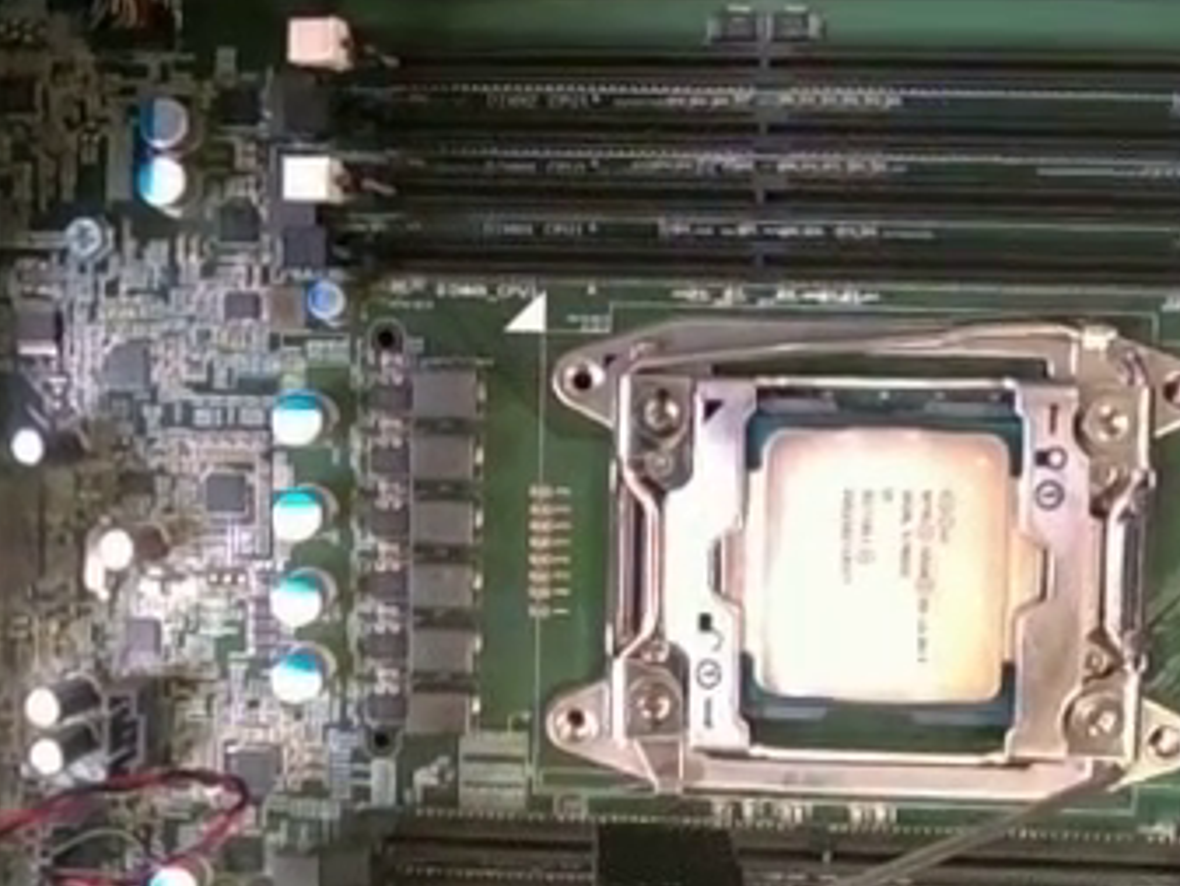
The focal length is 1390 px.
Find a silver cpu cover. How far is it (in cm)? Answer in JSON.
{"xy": [877, 548], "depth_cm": 21.2}
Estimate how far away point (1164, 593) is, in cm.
21.8
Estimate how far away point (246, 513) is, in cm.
22.6
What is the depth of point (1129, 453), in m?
0.212
